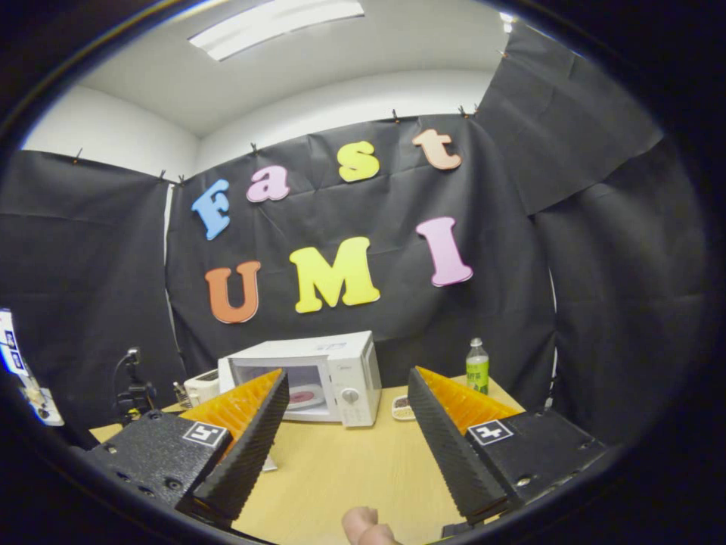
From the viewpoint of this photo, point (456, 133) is 94.7cm away.
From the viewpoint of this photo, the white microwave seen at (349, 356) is 52.2cm away.
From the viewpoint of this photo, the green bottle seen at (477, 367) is 49.9cm away.
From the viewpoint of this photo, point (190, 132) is 145.0cm away.
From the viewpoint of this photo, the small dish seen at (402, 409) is 57.4cm away.
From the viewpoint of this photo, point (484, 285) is 83.9cm away.
